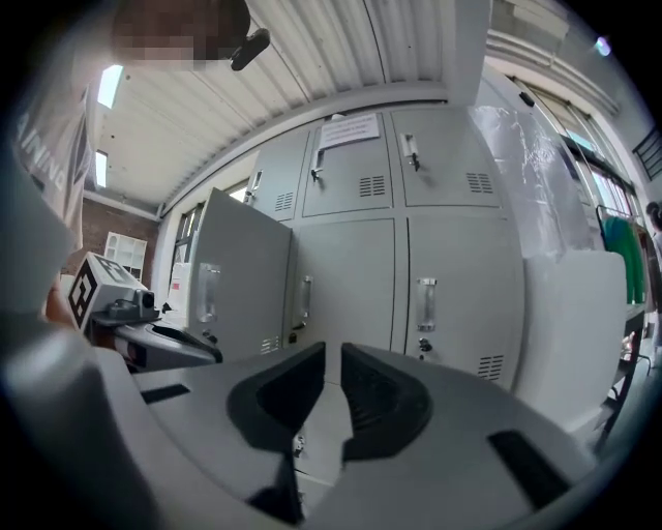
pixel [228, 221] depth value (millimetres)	274
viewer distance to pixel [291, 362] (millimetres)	74
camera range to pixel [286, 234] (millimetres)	440
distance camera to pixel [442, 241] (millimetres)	308
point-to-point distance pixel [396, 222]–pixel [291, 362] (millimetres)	364
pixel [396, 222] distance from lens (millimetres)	353
